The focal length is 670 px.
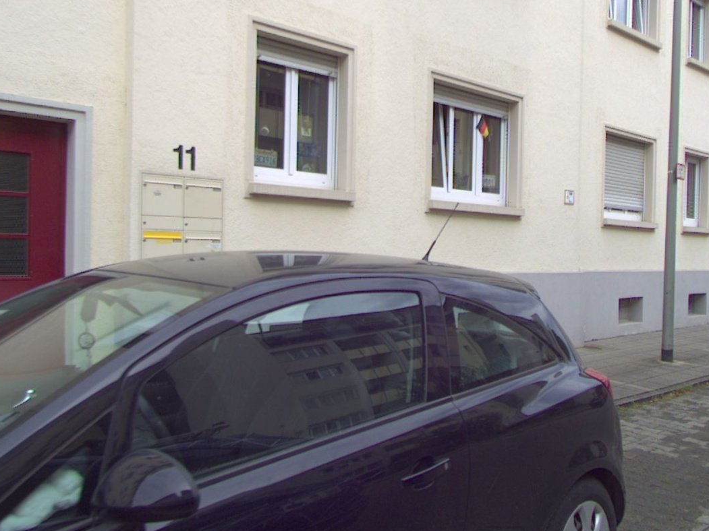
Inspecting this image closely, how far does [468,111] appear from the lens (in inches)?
348

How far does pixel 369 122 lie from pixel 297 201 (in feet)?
4.07

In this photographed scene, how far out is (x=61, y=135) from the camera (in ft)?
17.6

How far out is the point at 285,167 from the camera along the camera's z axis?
6581 millimetres

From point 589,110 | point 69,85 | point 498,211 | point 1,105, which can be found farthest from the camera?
point 589,110

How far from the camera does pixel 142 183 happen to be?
5.49 metres

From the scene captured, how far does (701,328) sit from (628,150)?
3514 millimetres

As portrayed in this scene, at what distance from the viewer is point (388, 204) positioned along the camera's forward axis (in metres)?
7.30

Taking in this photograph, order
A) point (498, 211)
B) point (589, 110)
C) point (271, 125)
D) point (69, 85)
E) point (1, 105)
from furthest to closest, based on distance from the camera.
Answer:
point (589, 110), point (498, 211), point (271, 125), point (69, 85), point (1, 105)

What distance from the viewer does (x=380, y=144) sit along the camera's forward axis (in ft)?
23.5

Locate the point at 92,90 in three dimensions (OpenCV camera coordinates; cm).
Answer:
(-209, -135, 536)

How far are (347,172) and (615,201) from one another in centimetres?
610

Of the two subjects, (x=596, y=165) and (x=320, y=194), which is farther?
(x=596, y=165)

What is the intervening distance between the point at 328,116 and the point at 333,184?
0.69 meters

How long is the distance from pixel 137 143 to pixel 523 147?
17.2 ft

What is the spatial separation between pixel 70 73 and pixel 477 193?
5.09 metres

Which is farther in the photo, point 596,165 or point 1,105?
point 596,165

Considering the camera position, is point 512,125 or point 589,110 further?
point 589,110

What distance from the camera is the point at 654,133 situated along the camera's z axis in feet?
38.0

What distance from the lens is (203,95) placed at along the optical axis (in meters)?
5.83

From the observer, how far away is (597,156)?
10.4 metres

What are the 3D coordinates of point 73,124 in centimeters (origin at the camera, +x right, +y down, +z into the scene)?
(-224, -108, 533)

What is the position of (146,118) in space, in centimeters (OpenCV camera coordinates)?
(-171, -117, 552)
